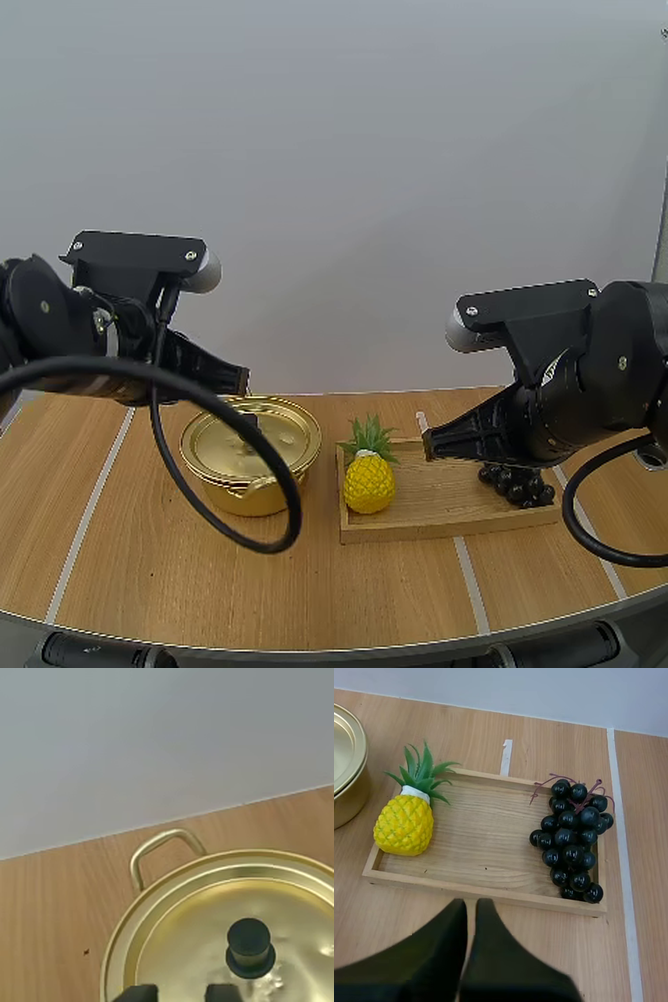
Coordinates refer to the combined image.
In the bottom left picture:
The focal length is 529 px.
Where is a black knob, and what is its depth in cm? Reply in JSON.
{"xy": [249, 947], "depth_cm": 27.4}
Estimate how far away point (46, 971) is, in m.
0.386
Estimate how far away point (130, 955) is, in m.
0.308
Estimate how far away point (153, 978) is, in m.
0.299
